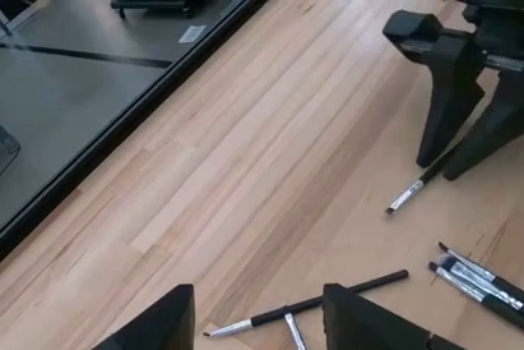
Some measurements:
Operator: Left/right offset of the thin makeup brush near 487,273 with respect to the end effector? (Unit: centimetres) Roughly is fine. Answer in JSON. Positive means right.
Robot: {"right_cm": 14}
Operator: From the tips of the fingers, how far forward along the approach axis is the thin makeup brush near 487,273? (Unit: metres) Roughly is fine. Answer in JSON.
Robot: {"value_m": 0.12}
